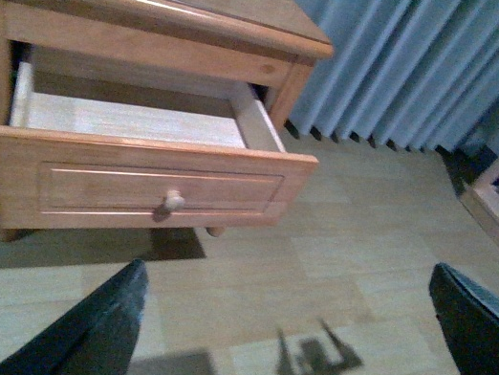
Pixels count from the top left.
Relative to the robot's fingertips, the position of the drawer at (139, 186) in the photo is higher.
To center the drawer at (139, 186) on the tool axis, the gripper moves 5.5 in to the left and 5.7 in down.
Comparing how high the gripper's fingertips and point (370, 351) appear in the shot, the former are higher.
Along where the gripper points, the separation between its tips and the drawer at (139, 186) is 12.4 in.
